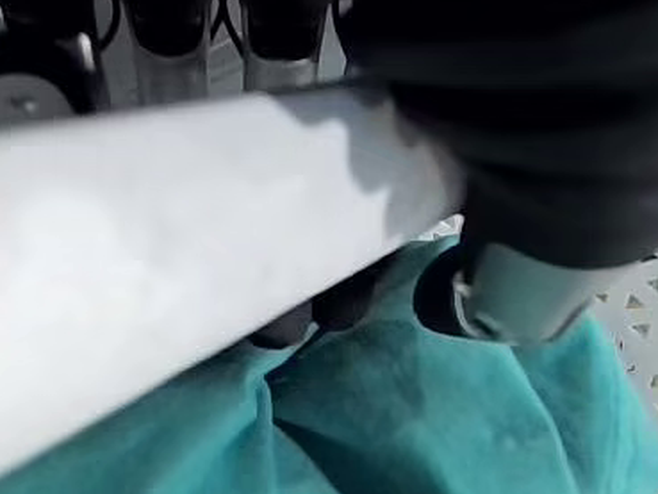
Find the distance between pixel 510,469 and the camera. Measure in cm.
Roughly 13 centimetres.

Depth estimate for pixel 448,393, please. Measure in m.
Roughly 0.13 metres.

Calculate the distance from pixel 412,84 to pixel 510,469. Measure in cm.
Roughly 10 centimetres.

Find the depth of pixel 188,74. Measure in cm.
Roughly 11 centimetres.

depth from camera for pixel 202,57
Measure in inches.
Roughly 4 inches.

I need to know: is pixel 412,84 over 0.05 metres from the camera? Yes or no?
Yes.

